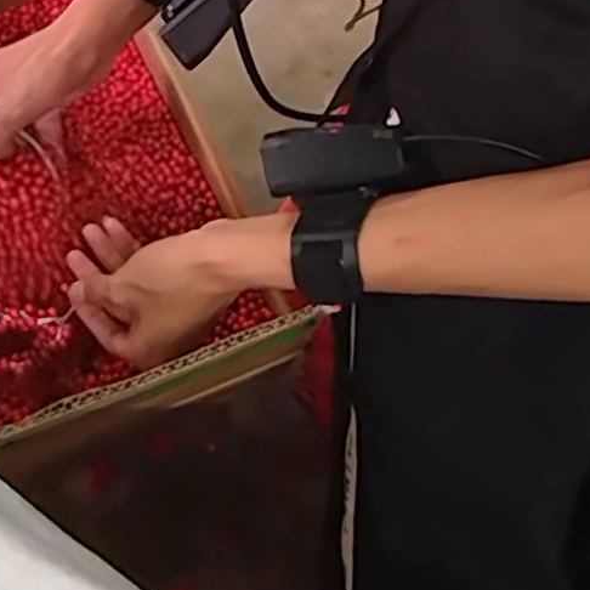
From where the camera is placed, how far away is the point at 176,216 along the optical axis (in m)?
0.609

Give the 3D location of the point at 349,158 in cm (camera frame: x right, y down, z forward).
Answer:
(2.6, -6.9, 38.5)

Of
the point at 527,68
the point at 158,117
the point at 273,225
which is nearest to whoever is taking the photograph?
the point at 527,68

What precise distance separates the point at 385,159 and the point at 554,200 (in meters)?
0.082

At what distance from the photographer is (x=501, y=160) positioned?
0.372 m

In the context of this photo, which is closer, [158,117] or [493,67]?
[493,67]

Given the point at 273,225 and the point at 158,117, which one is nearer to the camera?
the point at 273,225

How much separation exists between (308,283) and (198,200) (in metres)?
0.251

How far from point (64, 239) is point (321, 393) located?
0.473 metres

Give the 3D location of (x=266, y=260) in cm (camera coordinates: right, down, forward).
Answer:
(-1.6, -1.9, 40.0)

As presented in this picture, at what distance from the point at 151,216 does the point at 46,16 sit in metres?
0.258

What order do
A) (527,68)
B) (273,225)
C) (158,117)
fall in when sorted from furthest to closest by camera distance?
(158,117)
(273,225)
(527,68)

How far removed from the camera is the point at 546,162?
0.366 m

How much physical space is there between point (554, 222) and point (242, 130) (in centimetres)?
71.2

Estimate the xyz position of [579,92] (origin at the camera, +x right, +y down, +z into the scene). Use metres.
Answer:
(0.124, -0.091, 0.349)

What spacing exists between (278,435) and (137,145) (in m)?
0.412

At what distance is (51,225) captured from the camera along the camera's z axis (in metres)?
0.503

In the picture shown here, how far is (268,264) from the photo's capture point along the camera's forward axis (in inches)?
15.74

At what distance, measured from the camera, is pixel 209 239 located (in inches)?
16.10

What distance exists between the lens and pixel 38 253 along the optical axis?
0.500 meters

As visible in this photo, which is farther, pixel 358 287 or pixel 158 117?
pixel 158 117

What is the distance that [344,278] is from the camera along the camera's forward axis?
38.5cm

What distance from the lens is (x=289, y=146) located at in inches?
15.23
